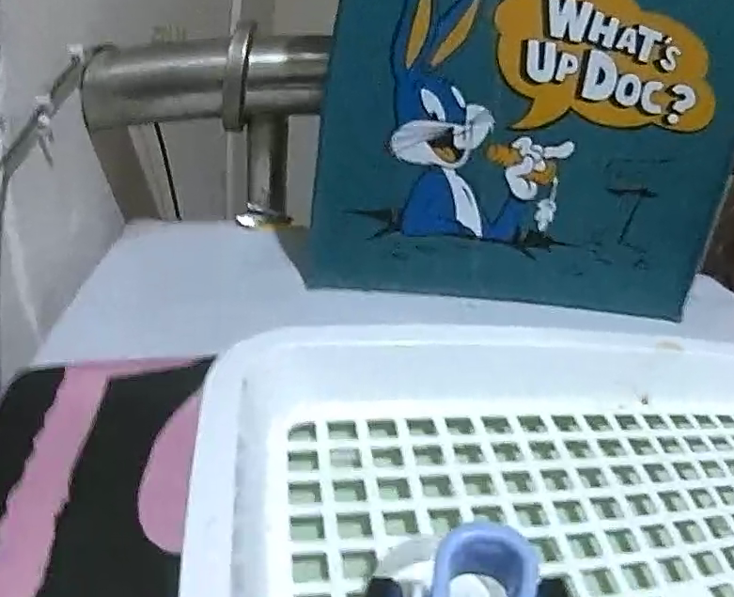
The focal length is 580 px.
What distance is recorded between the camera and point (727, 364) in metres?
0.254

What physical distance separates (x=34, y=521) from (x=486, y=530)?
6.79 inches

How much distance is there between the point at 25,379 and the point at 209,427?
139 mm

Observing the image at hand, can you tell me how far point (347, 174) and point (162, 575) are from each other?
233mm

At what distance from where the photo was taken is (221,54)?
0.366 meters

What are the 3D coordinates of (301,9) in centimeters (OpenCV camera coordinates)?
(-19.0, -74.1, 133.6)

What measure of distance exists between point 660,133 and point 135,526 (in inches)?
13.83

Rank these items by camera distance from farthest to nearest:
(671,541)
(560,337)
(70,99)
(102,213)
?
(102,213), (70,99), (560,337), (671,541)

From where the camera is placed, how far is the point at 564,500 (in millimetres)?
194

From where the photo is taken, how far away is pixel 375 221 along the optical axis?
1.125ft

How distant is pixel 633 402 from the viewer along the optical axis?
24.7 centimetres

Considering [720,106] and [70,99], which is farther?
[70,99]

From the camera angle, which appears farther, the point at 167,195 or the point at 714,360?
the point at 167,195

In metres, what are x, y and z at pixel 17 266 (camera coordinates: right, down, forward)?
(-0.210, -0.032, 0.302)

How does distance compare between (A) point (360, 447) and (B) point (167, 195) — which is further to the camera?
(B) point (167, 195)

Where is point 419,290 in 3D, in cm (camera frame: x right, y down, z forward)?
(3.2, -0.5, 35.7)

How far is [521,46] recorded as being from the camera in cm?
30.6

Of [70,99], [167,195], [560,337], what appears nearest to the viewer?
[560,337]

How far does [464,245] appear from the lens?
0.353m

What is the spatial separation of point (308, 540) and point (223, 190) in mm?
796

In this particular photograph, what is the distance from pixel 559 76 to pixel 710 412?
21.0 cm

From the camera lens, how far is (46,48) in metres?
0.296

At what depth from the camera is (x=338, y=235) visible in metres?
0.342
